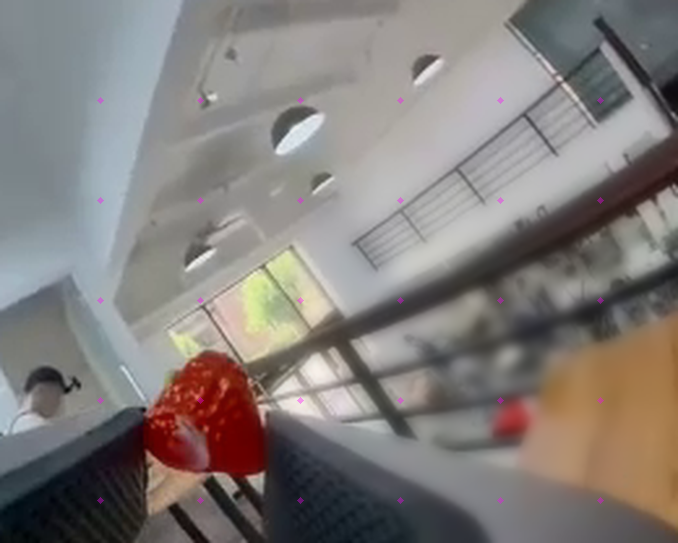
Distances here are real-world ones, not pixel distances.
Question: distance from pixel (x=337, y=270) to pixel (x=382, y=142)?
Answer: Just about 2.67 metres.

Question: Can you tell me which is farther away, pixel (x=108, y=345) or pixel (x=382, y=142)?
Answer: Pixel (x=382, y=142) is further.

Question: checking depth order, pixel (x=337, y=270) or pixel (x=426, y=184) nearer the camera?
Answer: Pixel (x=426, y=184), by the look of it.

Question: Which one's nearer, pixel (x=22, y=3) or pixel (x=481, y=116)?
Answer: Should be pixel (x=22, y=3).

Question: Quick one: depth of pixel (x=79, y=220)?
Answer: It's roughly 2.61 metres from the lens.

